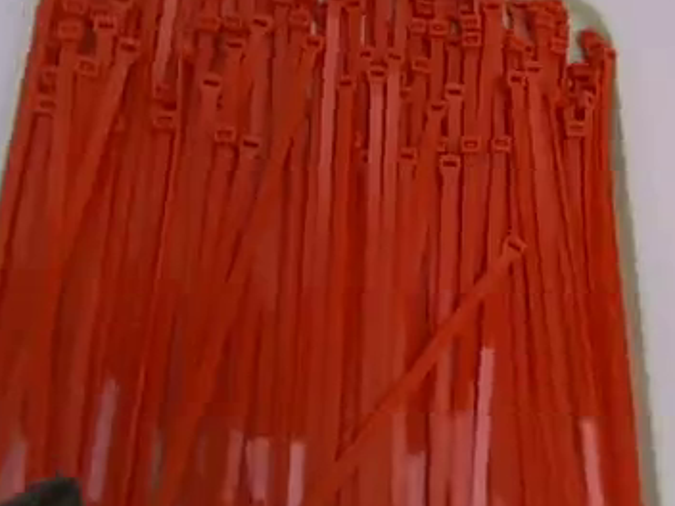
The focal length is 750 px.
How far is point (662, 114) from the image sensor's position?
36.5cm

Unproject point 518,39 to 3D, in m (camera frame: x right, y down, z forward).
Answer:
(0.086, -0.102, 0.347)

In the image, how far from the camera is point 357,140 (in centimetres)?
32.3

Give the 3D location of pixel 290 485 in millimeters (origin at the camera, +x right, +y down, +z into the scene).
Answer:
(-16, 84, 277)

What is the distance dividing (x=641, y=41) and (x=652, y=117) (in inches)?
1.84

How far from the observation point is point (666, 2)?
0.390 m

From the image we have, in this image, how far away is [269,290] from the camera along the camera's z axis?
0.298 meters

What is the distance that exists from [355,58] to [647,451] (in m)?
0.213

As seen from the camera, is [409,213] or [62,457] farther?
[409,213]

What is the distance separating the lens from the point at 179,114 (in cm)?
31.3

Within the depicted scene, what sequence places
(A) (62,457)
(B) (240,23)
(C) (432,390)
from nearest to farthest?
(A) (62,457)
(C) (432,390)
(B) (240,23)

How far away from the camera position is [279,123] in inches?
12.68

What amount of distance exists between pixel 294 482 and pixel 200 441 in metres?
0.037

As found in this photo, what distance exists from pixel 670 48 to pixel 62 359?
32.7 centimetres

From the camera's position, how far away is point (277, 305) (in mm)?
299

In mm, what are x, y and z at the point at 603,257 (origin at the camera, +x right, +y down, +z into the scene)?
(118, 2, 322)

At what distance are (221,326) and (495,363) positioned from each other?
4.29 inches

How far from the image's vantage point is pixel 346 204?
1.021 ft

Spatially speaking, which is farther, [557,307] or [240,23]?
[240,23]

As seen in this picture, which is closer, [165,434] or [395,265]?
[165,434]

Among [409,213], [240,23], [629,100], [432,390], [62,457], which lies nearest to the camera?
[62,457]

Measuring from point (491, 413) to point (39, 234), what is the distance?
0.185 metres

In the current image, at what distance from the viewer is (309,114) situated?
0.326 metres
